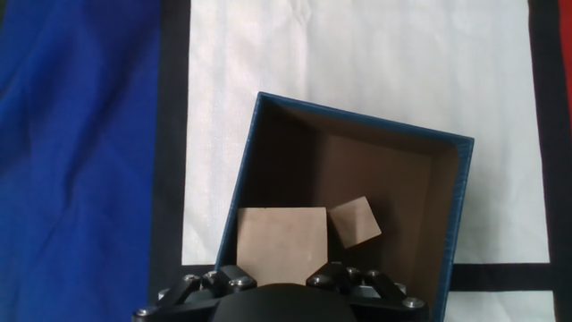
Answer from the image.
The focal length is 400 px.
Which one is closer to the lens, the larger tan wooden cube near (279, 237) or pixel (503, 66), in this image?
The larger tan wooden cube near (279, 237)
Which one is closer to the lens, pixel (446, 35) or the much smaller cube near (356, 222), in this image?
The much smaller cube near (356, 222)
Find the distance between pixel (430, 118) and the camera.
0.341 m
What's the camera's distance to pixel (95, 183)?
0.331 m
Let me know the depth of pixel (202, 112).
0.342 m
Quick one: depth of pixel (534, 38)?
0.352 m
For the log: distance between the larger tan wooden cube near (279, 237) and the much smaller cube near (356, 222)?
0.065 m
